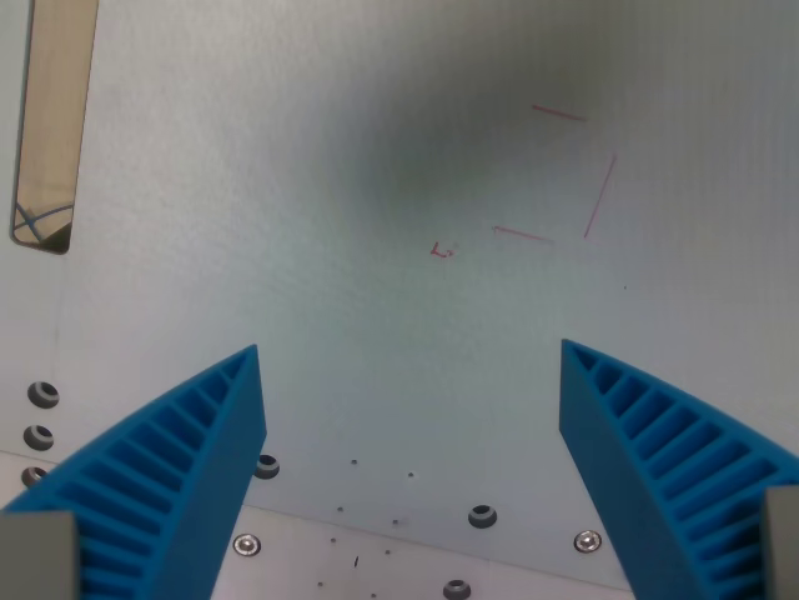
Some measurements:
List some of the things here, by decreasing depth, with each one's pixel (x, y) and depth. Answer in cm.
1. metal screw: [587, 541]; 49.0 cm
2. metal screw: [246, 545]; 48.9 cm

